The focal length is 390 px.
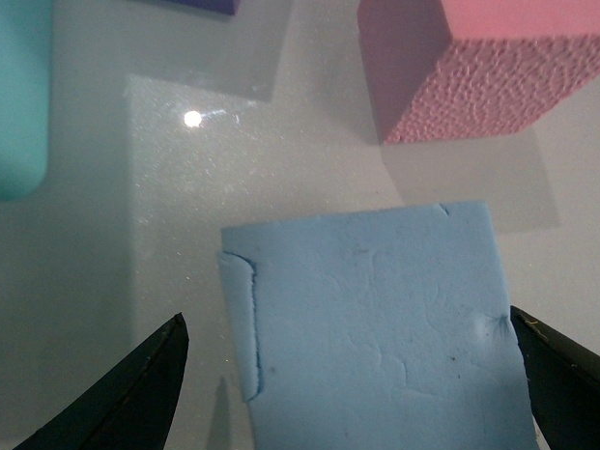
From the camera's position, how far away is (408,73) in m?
0.125

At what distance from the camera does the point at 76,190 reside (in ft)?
0.470

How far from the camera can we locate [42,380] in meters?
0.127

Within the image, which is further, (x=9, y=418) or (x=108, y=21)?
(x=108, y=21)

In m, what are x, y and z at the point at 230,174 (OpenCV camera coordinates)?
(-0.027, -0.020, 0.151)

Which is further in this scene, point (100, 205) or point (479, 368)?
point (100, 205)

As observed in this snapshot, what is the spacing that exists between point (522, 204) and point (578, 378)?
101mm

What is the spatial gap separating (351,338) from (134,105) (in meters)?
0.130

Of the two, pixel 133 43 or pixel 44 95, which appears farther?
pixel 133 43

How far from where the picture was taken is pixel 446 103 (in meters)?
0.129

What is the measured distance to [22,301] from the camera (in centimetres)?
13.2

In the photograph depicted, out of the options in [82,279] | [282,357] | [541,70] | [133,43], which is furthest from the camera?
[133,43]

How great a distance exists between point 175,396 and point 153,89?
120 millimetres

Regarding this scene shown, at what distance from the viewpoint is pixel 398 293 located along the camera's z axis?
7.8 centimetres

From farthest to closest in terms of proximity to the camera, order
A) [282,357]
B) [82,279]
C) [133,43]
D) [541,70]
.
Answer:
[133,43]
[82,279]
[541,70]
[282,357]

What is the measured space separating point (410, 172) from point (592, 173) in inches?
3.28

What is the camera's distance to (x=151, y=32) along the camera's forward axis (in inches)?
6.43

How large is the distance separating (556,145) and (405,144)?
69 millimetres

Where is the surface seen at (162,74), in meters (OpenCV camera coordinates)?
(-0.057, -0.062, 0.159)

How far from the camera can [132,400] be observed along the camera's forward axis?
72 mm

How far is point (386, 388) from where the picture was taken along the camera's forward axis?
74mm

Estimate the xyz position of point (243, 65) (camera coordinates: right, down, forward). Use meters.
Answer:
(-0.024, -0.068, 0.164)

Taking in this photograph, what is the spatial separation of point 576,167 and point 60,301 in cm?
21.4
